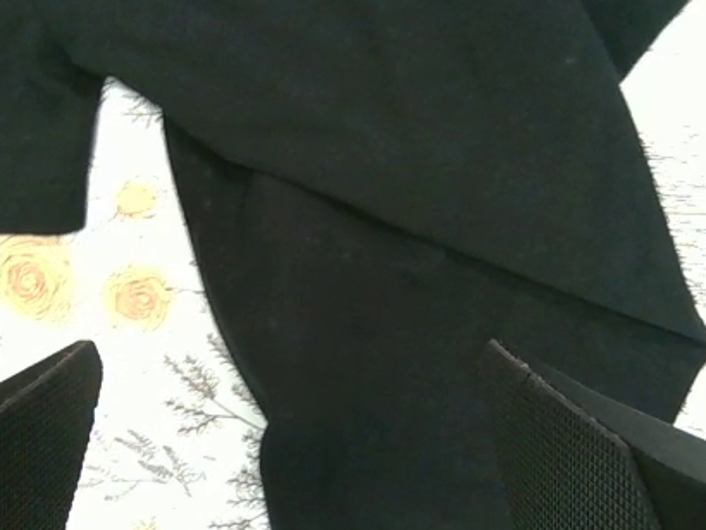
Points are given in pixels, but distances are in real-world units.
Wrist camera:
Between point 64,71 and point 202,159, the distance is 59 mm.
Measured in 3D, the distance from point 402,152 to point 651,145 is 85 mm.
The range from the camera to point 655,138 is 240 mm.
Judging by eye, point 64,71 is 237 mm from the camera.
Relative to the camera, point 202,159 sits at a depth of 242 mm.
